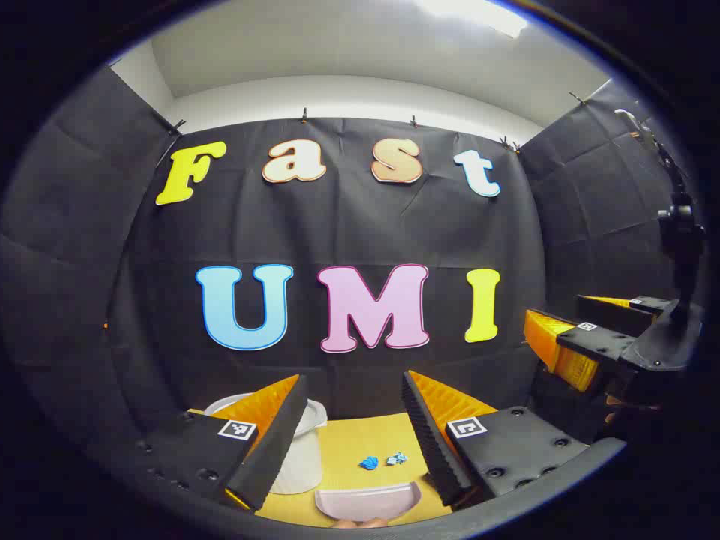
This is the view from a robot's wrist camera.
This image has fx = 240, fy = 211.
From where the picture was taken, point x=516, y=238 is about 85 cm away.
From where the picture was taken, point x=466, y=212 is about 83 cm away.
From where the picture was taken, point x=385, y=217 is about 78 cm away.
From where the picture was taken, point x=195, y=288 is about 66 cm away.
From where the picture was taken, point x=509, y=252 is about 84 cm away.
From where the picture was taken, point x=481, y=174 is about 88 cm away.
